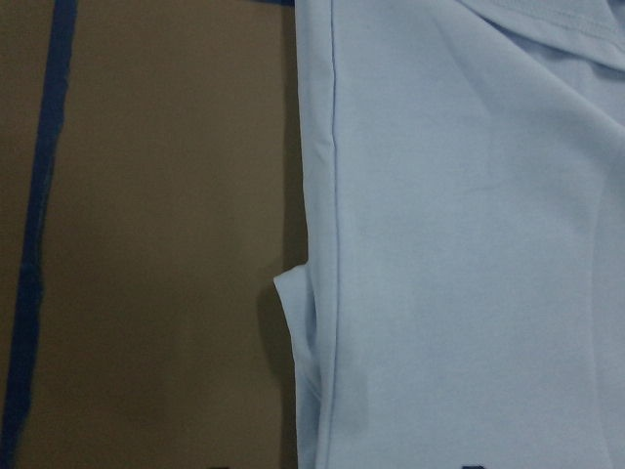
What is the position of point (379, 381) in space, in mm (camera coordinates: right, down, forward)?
(30, 64, 202)

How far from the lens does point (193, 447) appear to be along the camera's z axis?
19.0 centimetres

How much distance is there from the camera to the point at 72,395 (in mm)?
186

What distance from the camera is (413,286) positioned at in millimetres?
210

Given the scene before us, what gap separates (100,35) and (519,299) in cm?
22.9

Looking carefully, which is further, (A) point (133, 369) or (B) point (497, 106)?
(B) point (497, 106)

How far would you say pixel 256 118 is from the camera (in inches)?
8.30

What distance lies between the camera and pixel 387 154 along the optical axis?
21.4cm

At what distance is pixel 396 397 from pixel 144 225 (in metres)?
0.135

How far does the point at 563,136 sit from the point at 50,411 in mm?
268

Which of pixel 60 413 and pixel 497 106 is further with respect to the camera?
pixel 497 106

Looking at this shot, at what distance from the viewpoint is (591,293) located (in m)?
0.224

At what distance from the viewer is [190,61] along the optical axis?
0.687ft

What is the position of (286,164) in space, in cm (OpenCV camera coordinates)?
(-1.2, -3.4, 21.0)

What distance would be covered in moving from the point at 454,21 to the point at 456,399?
182 millimetres

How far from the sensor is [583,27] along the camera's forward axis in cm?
23.9

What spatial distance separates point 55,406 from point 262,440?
0.086 metres

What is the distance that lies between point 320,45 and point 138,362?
165 mm

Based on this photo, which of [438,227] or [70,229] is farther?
[438,227]

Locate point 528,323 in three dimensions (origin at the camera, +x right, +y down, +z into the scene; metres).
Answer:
(0.103, 0.042, 0.217)

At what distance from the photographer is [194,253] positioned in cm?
20.0
